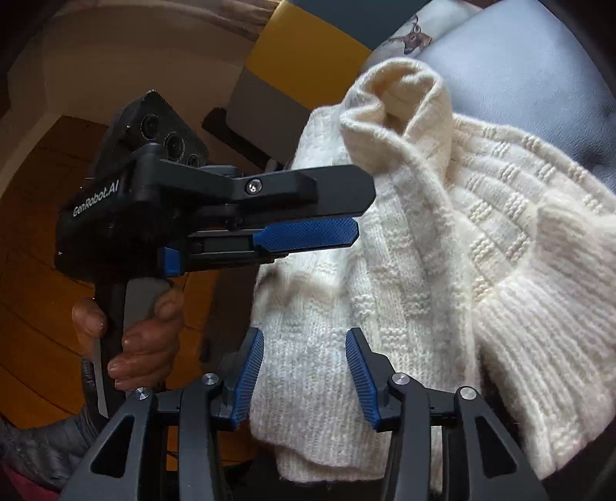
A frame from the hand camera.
- Is pixel (275, 154) nearer than 2000 millimetres to the camera or not? Answer yes or no.
= yes
- I'm wondering how far pixel (275, 154) is from pixel (295, 94). (in mm) Just the number.
= 372
- Find the real distance, not the image one, between pixel (221, 387) and pixel (248, 131). (in mm) Just the number.
= 1244
- the depth at pixel (295, 94) in mm? Just the number.
= 794
- Depth reading at pixel (217, 137) in mm? Just the number.
= 1166
